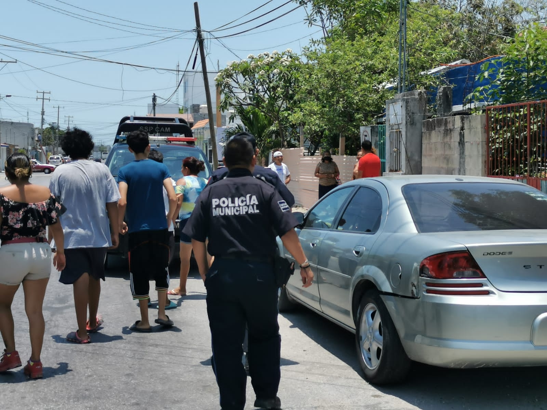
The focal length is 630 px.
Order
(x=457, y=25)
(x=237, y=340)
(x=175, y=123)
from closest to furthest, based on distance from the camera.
(x=237, y=340)
(x=175, y=123)
(x=457, y=25)

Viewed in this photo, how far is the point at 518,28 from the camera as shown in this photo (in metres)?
11.2

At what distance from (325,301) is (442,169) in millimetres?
7547

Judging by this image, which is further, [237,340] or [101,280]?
[101,280]

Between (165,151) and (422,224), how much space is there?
262 inches

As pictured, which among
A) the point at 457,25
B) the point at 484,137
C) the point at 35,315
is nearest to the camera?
the point at 35,315

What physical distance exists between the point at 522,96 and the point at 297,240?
803cm

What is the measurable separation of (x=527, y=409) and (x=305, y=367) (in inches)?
67.2

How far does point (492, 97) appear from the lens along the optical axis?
36.8 feet

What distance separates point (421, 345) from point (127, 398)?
2.01 meters

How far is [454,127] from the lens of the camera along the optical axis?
11.7 m

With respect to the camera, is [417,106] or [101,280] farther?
[417,106]

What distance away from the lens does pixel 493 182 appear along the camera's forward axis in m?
5.14

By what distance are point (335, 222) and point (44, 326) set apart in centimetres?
259

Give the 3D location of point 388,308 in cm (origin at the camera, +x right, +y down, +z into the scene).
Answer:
(77, 70, 427)

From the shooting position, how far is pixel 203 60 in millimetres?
24969

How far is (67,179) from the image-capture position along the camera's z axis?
5.73 meters

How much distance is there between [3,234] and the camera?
4.77 metres

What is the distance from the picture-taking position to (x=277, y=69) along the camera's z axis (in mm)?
24047

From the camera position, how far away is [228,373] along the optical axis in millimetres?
3584

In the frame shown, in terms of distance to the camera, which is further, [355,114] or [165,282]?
[355,114]

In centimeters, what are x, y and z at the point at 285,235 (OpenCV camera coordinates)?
(7, 18, 370)

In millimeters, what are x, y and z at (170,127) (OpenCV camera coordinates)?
(-2153, -1619, 13188)
